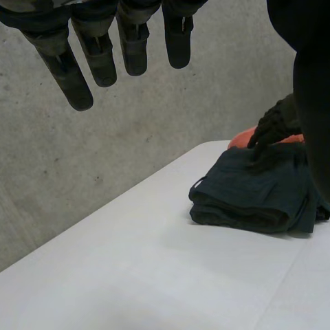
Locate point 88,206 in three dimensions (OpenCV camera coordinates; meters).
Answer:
(-0.203, 0.111, 0.738)

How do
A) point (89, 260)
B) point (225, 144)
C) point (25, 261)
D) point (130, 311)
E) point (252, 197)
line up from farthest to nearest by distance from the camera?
point (225, 144) → point (25, 261) → point (89, 260) → point (252, 197) → point (130, 311)

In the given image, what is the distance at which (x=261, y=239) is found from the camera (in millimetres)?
395

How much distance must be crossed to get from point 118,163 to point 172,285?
0.476 meters

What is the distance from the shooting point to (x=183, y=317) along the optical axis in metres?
0.319

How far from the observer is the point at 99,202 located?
2.487 ft

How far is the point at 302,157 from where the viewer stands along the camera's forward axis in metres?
0.436

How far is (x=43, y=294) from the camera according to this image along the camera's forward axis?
1.540ft

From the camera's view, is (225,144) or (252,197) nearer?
(252,197)

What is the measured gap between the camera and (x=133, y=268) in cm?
44.4

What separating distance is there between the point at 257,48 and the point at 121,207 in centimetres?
103.9

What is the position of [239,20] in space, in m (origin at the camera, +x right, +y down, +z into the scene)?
(0.325, -0.636, 1.160)

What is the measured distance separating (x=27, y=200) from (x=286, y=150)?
1.865 feet

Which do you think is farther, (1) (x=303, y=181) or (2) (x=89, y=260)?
(2) (x=89, y=260)

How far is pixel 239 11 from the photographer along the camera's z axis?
1.161 m

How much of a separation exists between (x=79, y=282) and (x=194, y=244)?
204mm

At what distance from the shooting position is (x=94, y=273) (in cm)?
47.0

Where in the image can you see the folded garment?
(252,192)
